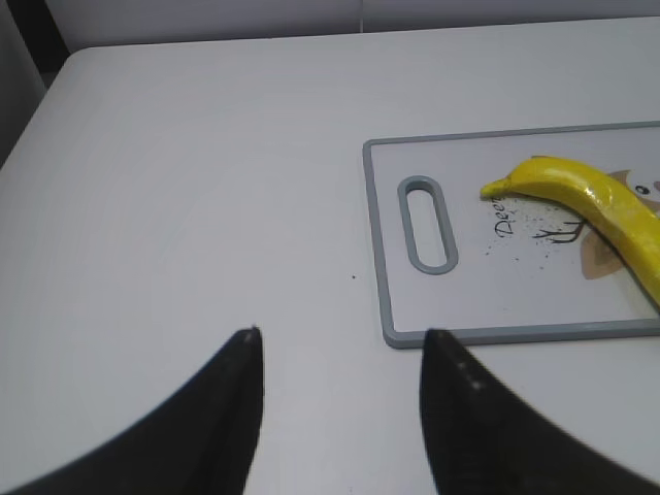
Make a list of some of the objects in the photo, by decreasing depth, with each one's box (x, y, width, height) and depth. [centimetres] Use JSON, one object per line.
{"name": "gray cutting board", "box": [364, 123, 296, 226], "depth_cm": 40.0}
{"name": "yellow banana", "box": [481, 157, 179, 148], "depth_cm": 38.4}

